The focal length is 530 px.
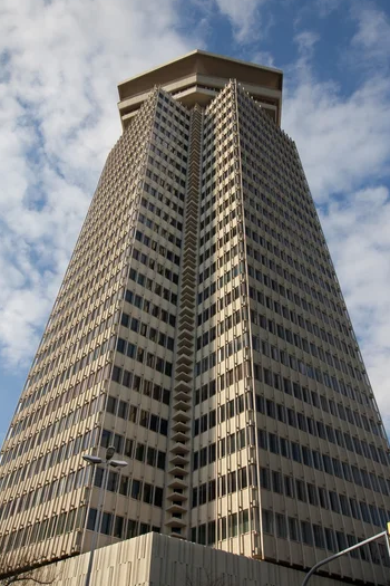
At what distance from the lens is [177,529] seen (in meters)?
48.2

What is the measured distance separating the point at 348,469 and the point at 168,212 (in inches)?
1671

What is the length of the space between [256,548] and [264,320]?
2496 centimetres

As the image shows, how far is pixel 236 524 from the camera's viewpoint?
43.1m

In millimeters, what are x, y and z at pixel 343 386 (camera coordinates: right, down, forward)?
(17104, 10765, 61296)

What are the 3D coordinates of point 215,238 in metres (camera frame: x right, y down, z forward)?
(2.76, -7.31, 71.67)

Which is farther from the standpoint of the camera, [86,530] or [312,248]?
[312,248]

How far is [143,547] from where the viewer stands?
3422 cm

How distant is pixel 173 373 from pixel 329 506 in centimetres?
2159

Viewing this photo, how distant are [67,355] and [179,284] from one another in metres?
17.1

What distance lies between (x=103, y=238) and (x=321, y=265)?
31.8m

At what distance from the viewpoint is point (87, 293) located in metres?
69.4

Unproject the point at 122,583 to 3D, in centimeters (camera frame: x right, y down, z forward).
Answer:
(-468, 1857, 3400)

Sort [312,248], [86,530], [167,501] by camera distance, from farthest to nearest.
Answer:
1. [312,248]
2. [167,501]
3. [86,530]

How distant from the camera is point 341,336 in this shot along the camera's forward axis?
68.5 m

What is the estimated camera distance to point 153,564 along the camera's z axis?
33.1 meters

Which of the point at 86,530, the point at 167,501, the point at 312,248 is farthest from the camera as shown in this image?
the point at 312,248

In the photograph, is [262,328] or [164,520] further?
[262,328]

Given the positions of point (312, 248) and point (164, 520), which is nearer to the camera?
point (164, 520)

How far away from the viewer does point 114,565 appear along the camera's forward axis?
1391 inches

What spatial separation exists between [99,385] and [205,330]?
1475cm

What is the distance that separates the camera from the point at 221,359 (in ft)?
185

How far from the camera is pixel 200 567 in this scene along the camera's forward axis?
3510cm
